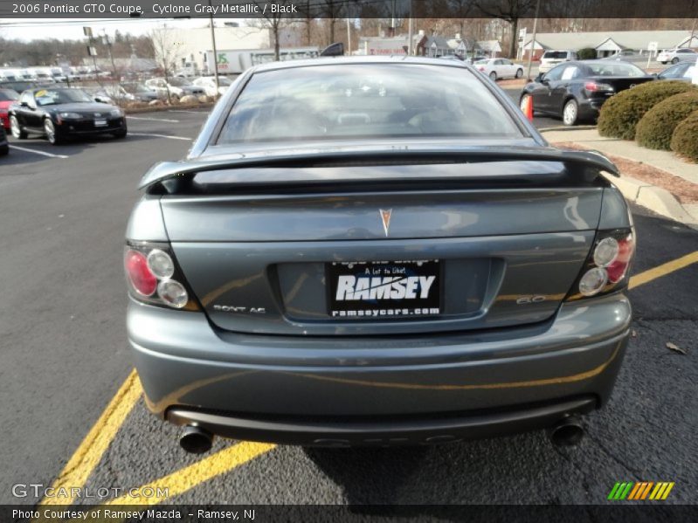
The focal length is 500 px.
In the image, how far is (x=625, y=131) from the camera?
10230 mm

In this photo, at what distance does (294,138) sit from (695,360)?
2689 millimetres

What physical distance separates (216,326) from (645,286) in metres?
3.54

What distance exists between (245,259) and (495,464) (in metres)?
1.48

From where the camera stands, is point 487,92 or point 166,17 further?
point 166,17

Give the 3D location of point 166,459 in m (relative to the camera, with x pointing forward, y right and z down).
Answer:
(2.32, -0.85, 0.92)

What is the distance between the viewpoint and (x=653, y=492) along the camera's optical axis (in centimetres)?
209

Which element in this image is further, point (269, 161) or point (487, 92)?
point (487, 92)

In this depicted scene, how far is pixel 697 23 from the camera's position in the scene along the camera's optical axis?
76333 mm

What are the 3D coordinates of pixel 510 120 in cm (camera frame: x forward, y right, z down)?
(258, 83, -72)

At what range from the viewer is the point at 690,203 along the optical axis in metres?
5.93

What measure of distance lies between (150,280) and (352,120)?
4.35ft

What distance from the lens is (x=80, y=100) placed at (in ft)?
47.8

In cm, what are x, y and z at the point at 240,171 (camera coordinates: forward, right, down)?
(174, -38, -31)

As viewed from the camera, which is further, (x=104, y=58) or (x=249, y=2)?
(x=104, y=58)

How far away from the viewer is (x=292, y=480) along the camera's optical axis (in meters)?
2.19

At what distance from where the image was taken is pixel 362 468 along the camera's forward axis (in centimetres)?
225

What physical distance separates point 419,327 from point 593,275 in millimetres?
654

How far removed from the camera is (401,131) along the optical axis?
97.5 inches

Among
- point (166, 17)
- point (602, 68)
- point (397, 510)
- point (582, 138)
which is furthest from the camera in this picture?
point (166, 17)

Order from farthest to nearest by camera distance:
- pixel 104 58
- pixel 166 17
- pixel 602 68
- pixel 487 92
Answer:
pixel 104 58
pixel 166 17
pixel 602 68
pixel 487 92

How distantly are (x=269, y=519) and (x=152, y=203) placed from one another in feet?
4.32

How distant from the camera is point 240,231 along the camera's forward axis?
1.67 m
